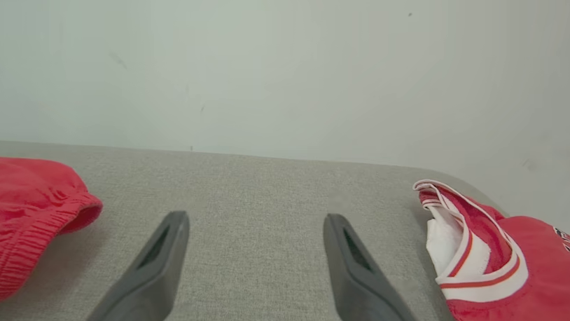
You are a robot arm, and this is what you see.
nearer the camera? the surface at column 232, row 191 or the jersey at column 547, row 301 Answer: The jersey at column 547, row 301 is closest.
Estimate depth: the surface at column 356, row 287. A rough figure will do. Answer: It's about 8 cm away.
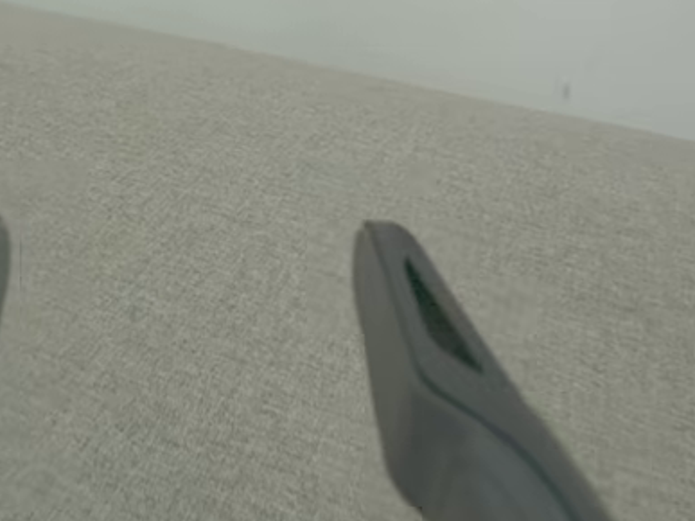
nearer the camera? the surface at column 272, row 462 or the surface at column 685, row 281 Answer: The surface at column 272, row 462 is closest.
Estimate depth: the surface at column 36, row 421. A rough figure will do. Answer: It's about 22 cm away.
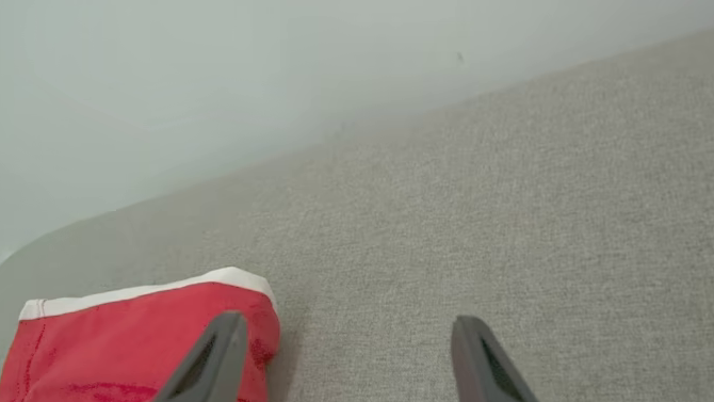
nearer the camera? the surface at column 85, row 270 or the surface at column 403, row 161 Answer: The surface at column 403, row 161 is closest.
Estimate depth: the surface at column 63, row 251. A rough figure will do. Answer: It's about 54 cm away.
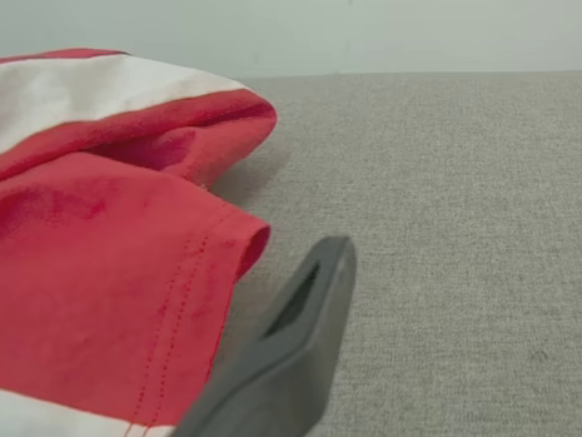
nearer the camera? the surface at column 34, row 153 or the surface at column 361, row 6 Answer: The surface at column 34, row 153 is closest.
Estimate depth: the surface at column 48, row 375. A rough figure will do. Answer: It's about 20 cm away.
